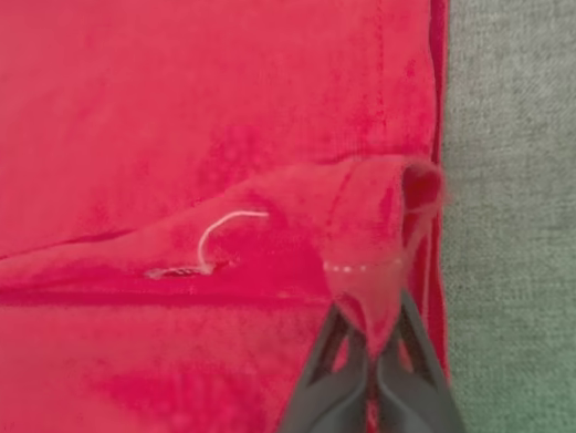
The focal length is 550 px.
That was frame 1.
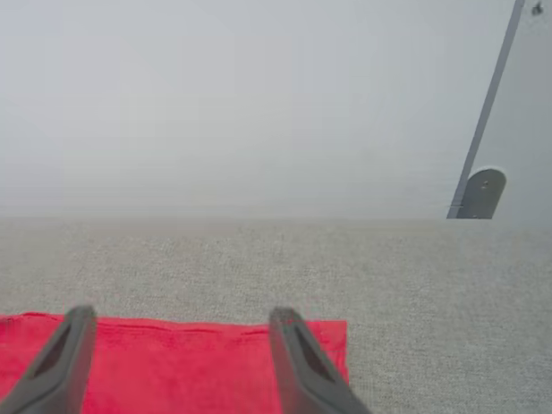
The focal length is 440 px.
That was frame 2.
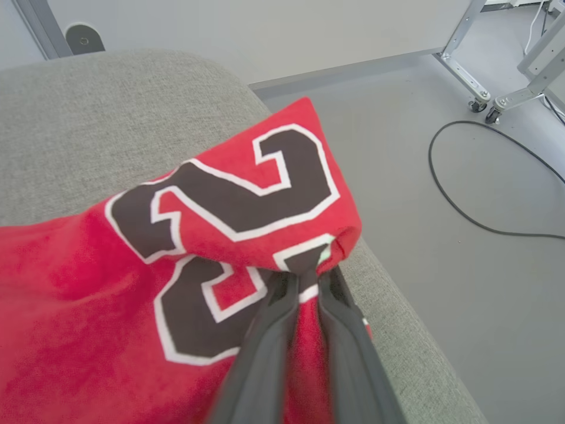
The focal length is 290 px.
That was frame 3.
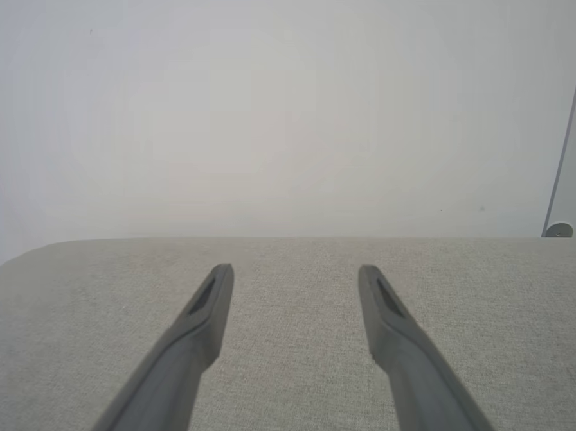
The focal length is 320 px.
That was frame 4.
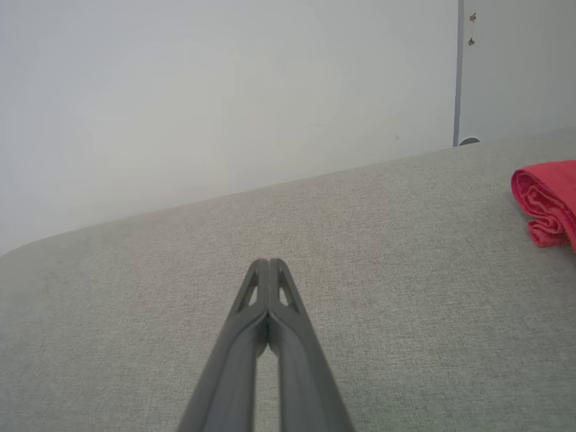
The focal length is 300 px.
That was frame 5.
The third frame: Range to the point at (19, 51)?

Approximately 364 mm

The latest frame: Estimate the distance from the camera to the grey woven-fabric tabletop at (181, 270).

Approximately 302 mm

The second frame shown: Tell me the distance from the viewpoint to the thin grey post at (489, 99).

Approximately 515 mm

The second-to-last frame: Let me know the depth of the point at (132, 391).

Approximately 63 mm

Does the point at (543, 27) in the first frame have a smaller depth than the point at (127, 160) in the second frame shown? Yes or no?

Yes

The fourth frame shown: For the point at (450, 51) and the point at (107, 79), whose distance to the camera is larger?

The point at (107, 79)

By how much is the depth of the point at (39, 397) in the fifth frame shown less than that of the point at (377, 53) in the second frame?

257 mm

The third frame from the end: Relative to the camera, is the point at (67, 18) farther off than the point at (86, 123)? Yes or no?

Yes

